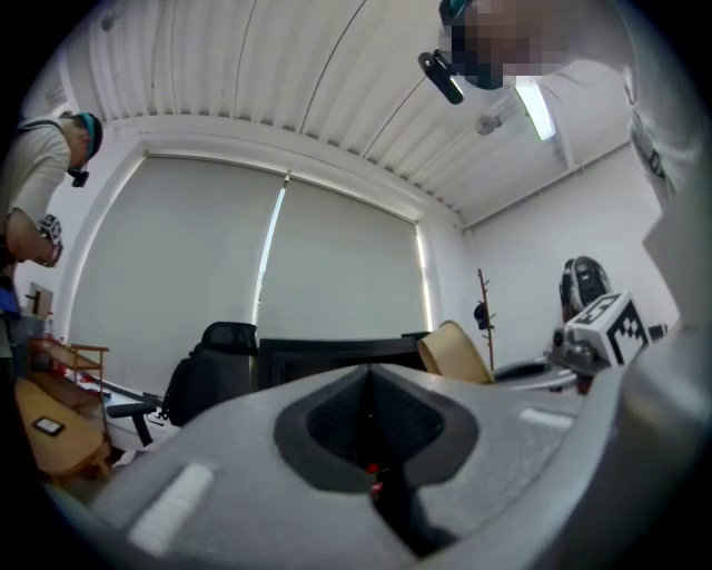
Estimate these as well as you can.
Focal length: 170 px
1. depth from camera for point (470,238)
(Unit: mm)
2421 millimeters
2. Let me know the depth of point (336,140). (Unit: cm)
143.3 centimeters
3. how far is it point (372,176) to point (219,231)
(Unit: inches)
62.6 inches
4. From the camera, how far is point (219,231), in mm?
1080 millimeters
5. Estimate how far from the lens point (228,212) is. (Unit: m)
1.140 meters
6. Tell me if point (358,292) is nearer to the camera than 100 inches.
Yes
